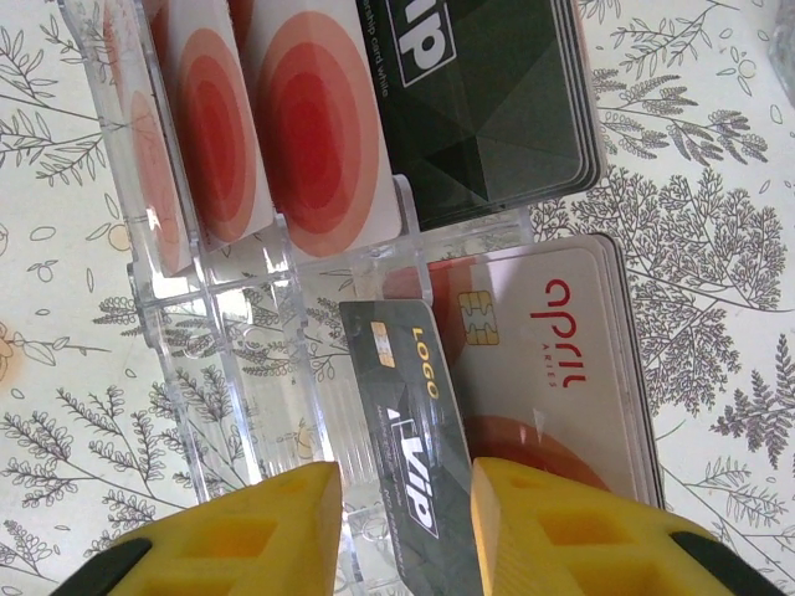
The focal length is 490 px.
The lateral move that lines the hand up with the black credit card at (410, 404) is 0.001 m right.
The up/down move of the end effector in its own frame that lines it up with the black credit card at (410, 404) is 0.003 m up.
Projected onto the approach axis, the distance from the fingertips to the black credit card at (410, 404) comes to 0.021 m.
